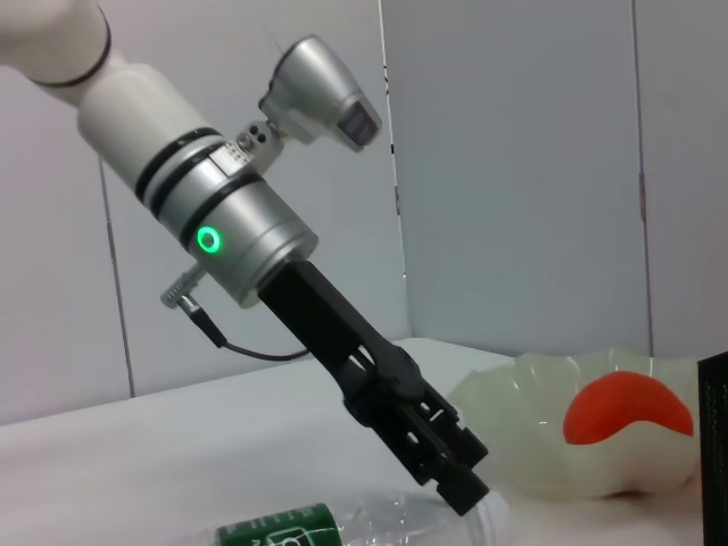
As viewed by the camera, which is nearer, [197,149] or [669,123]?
[197,149]

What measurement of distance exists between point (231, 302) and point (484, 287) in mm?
332

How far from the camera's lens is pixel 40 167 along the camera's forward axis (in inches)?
30.52

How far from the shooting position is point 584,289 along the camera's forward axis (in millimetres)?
771

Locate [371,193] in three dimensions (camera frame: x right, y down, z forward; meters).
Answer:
(0.000, -0.118, 1.004)

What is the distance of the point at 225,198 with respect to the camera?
0.391 metres

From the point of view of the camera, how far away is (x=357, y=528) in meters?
0.407

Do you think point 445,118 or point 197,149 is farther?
point 445,118

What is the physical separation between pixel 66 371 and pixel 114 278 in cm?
12.0

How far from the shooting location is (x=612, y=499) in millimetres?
445

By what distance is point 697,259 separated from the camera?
657 mm

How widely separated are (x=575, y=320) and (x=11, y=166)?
0.647 meters

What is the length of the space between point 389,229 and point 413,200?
2.25 inches

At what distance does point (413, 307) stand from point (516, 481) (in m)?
0.571

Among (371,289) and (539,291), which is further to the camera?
(371,289)

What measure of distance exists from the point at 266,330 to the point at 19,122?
38.2 centimetres

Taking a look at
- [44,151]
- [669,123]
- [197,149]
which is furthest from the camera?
[44,151]

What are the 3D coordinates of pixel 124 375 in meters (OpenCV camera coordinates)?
(-0.299, 0.122, 0.838)

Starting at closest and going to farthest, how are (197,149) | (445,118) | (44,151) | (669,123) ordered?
(197,149)
(669,123)
(44,151)
(445,118)

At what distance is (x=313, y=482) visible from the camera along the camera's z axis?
52.2cm

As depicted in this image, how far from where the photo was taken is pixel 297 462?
1.860 ft

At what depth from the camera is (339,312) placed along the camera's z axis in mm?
385

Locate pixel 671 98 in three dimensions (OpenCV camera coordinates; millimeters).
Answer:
(284, -167, 658)
